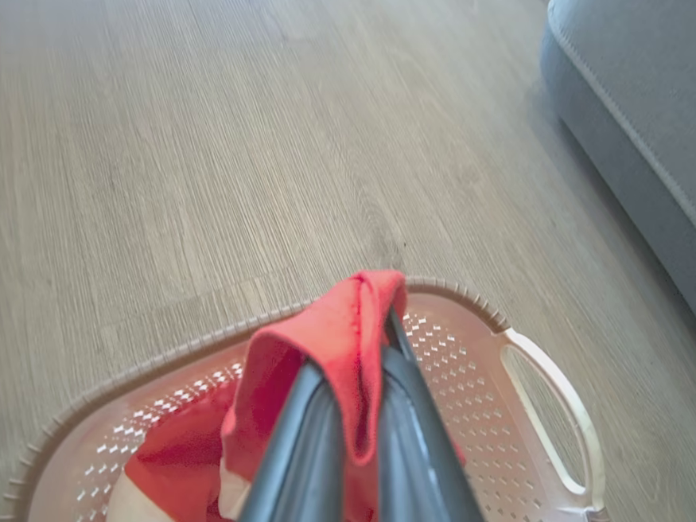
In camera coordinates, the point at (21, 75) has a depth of 443mm.
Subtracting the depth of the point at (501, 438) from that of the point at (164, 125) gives 168mm.
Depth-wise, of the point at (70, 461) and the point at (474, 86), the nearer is the point at (70, 461).
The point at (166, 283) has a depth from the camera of 382mm.
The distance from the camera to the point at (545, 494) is 243mm.
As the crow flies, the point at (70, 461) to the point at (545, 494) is 273mm.
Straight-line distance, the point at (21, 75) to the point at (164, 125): 173mm.
